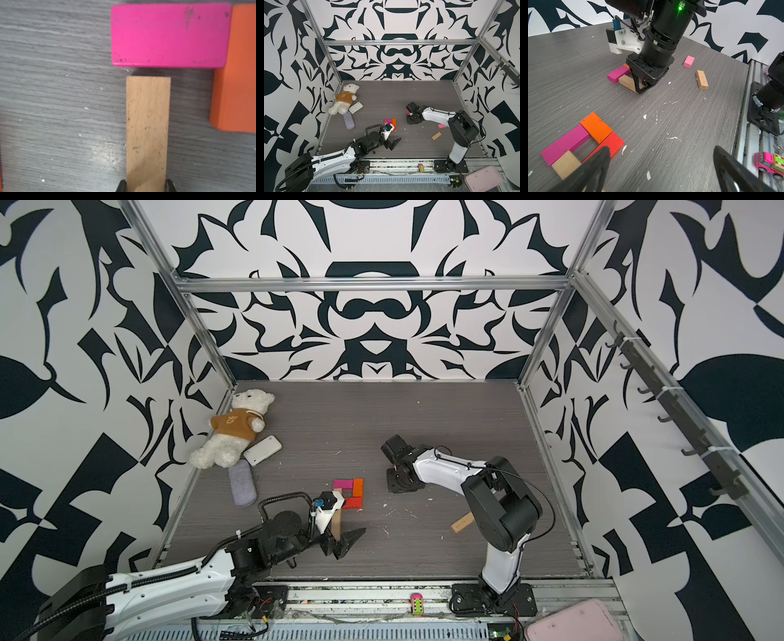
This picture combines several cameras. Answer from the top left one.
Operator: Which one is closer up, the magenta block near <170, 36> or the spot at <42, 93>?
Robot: The magenta block near <170, 36>
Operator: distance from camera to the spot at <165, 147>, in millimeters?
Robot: 74 mm
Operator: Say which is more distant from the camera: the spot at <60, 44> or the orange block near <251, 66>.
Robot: The spot at <60, 44>
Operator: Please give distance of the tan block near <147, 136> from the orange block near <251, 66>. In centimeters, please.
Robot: 6.2 cm
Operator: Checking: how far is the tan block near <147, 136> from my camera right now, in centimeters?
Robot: 7.6 cm
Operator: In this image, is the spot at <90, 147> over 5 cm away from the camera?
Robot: Yes
